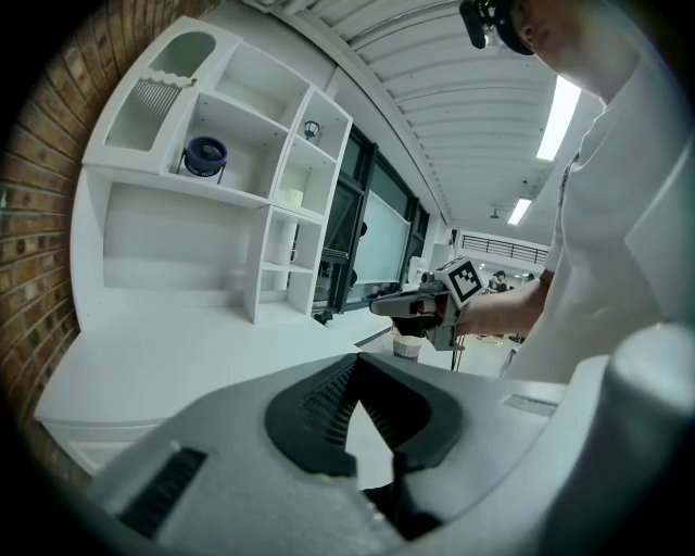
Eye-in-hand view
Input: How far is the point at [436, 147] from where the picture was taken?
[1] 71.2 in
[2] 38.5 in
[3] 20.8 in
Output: [1]
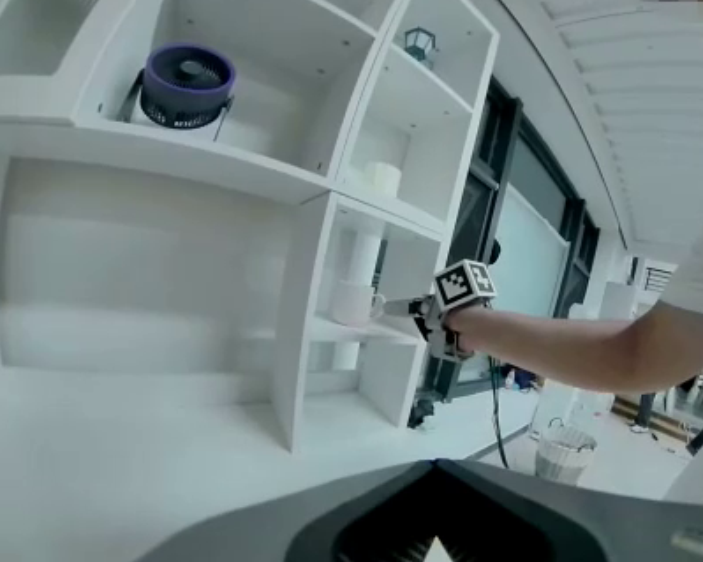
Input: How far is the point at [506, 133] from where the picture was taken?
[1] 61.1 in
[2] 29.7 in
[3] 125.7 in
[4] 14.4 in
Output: [1]
